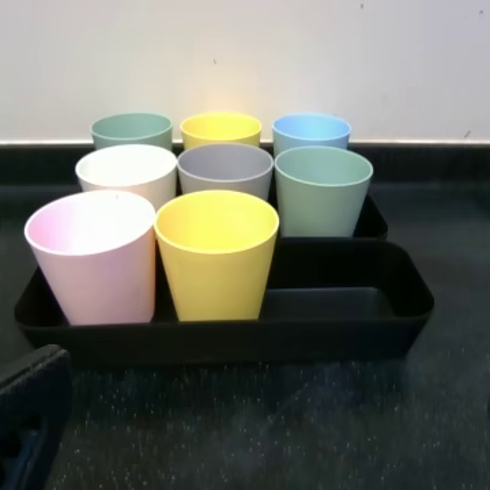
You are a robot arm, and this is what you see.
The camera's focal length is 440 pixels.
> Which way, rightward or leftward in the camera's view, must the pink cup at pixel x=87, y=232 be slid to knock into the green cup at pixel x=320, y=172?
rightward
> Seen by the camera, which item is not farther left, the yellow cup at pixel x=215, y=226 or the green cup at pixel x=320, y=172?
the green cup
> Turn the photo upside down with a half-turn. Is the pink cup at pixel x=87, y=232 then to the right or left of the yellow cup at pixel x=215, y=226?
right
